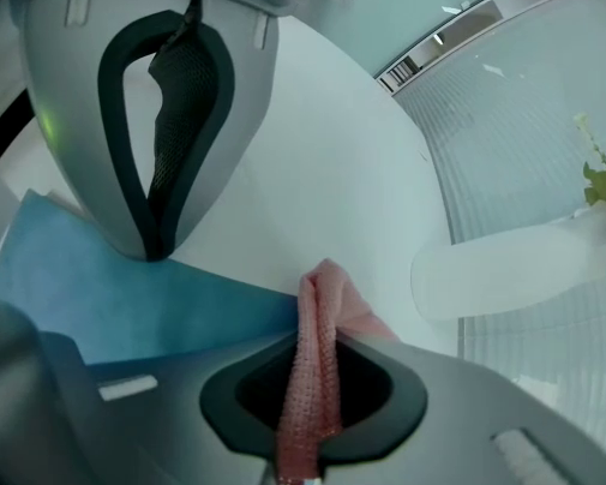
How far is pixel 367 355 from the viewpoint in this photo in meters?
0.075

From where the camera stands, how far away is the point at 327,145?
0.191 metres

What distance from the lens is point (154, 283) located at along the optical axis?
0.077 meters

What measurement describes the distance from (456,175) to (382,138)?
339mm

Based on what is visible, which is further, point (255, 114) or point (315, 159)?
point (315, 159)

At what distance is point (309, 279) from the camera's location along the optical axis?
123 mm

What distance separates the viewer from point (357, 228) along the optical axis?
17.8cm

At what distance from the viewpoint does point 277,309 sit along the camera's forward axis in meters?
0.107

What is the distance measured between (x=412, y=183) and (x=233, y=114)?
13.66 inches

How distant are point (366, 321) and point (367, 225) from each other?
0.105 m

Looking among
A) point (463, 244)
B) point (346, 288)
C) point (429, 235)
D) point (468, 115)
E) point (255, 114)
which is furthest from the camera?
point (468, 115)

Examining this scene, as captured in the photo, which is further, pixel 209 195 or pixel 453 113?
pixel 453 113

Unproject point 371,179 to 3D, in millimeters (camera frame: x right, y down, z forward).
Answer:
(89, -84, 222)

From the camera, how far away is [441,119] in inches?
20.55

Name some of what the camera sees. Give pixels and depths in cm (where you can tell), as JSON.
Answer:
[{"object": "blue notebook", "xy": [113, 297]}, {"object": "pink cloth", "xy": [323, 292], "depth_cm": 11.5}]

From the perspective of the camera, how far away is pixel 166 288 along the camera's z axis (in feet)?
0.260

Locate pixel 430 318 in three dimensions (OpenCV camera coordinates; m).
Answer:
(0.174, 0.107, 0.206)

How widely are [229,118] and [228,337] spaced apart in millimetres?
105
